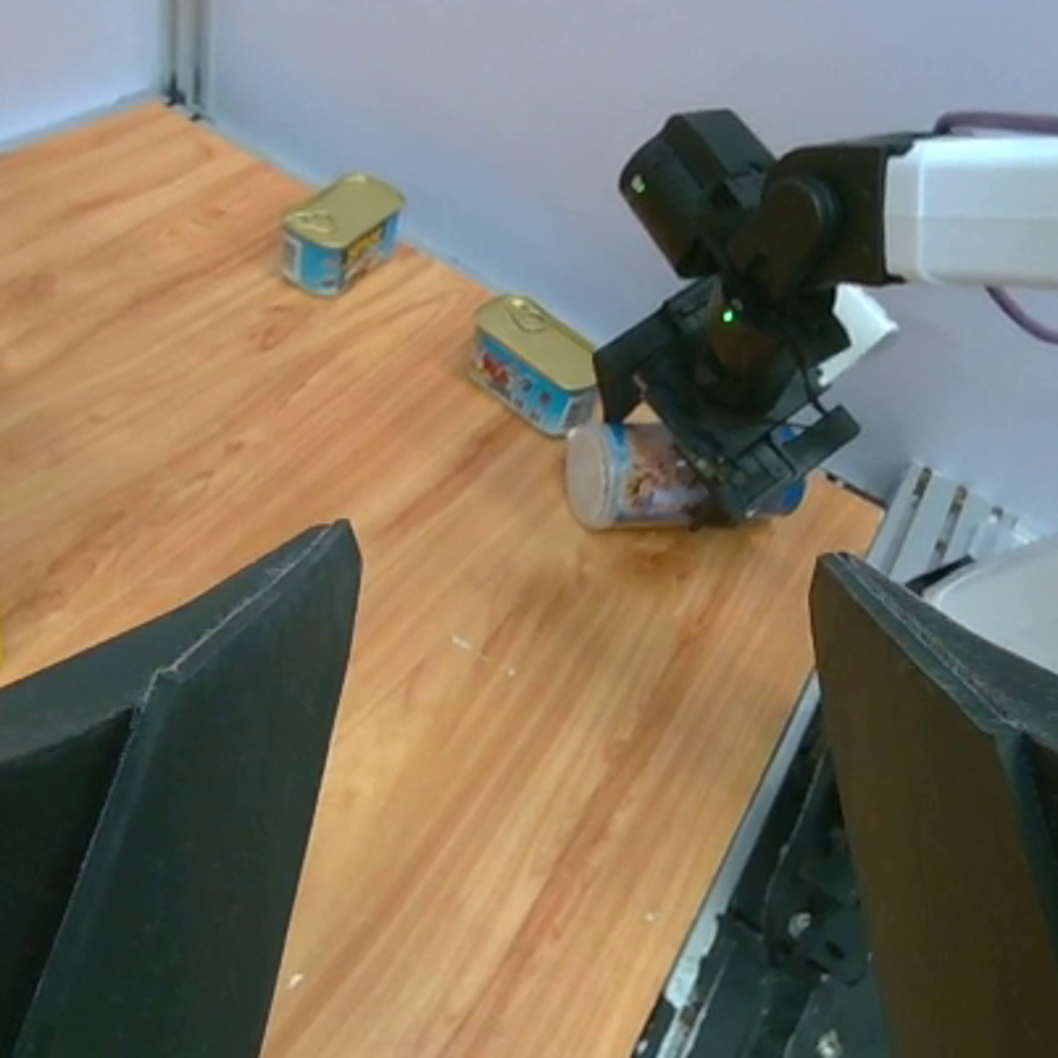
What is the maximum extent of the tin at <340, 235>? [cm] Return JSON. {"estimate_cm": 10.6}
Would you mind estimating how wide the tin at <340, 235> is? [cm] Return JSON. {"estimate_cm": 6.4}
What's the distance to the tin at <340, 235> from the camera position? [cm] Return JSON. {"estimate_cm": 73.7}
